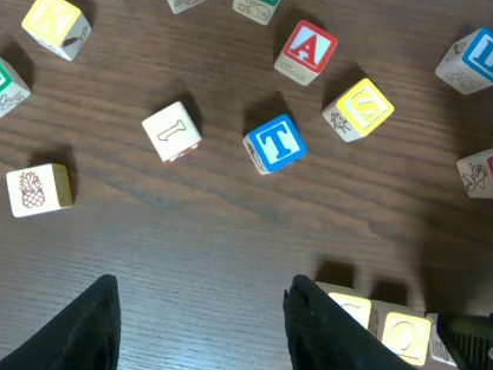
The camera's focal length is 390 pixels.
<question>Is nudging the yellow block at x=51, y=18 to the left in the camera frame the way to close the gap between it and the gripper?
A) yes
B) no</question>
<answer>B)</answer>
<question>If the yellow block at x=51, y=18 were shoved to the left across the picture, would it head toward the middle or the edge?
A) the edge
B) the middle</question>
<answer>A)</answer>
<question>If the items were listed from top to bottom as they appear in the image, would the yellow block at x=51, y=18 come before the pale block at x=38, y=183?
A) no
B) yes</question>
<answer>B)</answer>
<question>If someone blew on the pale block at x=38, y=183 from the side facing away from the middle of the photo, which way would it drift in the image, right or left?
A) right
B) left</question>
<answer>A)</answer>
